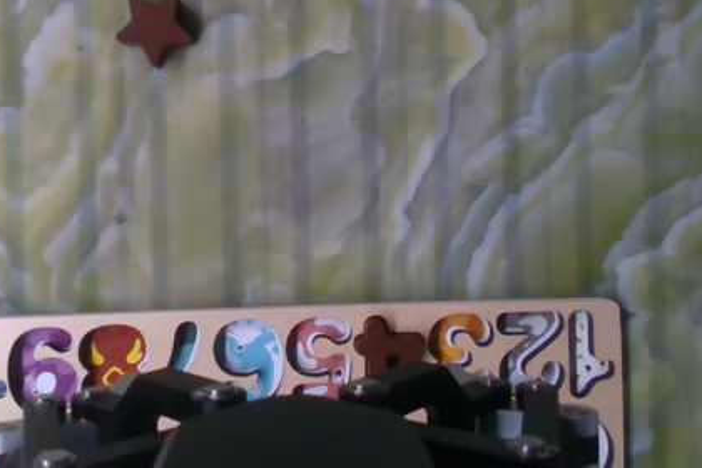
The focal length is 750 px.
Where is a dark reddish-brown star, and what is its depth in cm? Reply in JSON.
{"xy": [154, 32], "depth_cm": 40.8}
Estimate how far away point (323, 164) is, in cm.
42.4
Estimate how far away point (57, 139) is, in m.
0.421
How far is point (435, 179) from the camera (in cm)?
42.5
